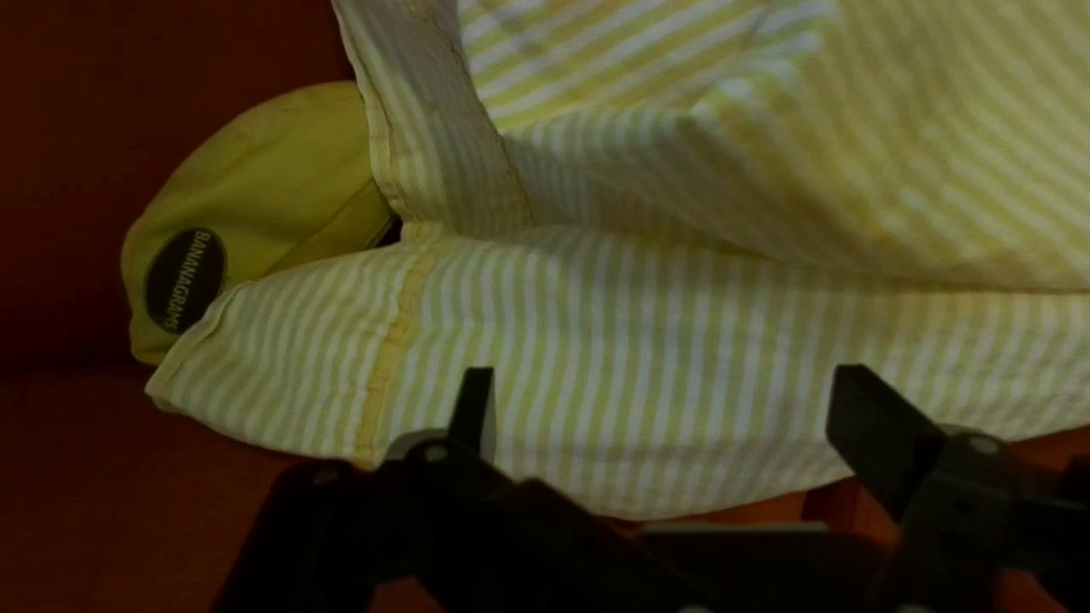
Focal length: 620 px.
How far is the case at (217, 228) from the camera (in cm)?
28.6
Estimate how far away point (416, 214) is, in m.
0.303
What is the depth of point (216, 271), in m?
0.296
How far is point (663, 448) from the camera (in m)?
0.207
